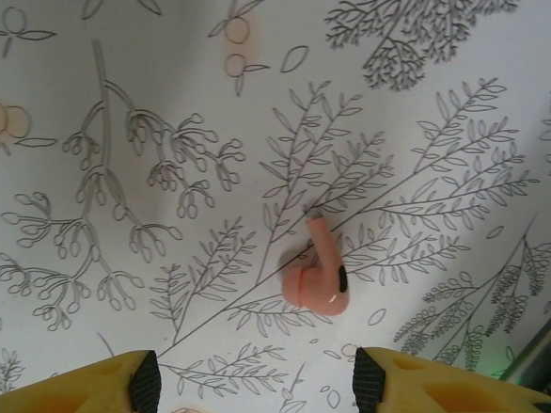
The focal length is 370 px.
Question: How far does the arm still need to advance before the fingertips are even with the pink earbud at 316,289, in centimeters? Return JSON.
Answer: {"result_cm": 3}

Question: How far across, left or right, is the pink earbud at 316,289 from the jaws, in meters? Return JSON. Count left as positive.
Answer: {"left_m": -0.02}

